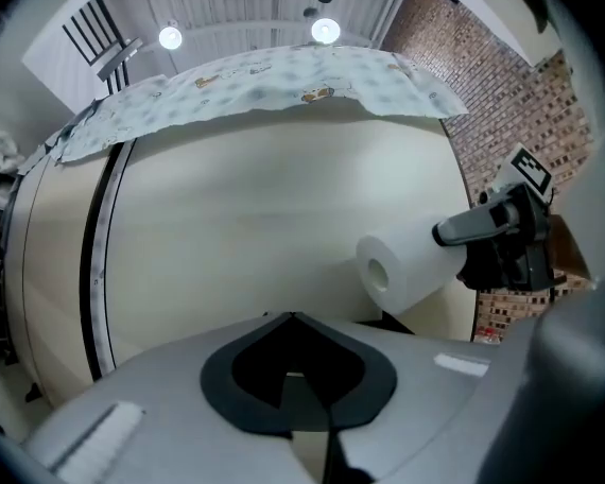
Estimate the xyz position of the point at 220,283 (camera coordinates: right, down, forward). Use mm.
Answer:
(-131, 69, 234)

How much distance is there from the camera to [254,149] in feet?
0.874

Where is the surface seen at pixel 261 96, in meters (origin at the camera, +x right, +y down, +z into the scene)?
(-0.079, -0.305, 0.255)

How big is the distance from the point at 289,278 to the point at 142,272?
315mm

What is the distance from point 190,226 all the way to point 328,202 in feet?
0.809

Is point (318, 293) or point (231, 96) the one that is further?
point (231, 96)

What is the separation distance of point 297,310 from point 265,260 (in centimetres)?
8.8

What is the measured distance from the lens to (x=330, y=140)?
26.3 centimetres

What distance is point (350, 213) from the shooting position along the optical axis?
243 millimetres

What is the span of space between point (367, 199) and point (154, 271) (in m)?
0.418

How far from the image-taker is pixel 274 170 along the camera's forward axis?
258 millimetres

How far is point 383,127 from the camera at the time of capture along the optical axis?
0.872ft

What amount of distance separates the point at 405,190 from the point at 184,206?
16.00 inches

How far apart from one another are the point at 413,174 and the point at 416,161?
3.4 cm

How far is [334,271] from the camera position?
0.760 feet

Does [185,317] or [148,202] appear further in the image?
[148,202]

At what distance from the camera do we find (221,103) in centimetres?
25.5

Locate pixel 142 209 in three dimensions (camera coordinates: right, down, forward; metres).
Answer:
(-0.363, -0.073, 0.262)

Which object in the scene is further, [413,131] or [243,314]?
[413,131]

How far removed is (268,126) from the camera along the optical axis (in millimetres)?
273

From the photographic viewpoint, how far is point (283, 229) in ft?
0.796
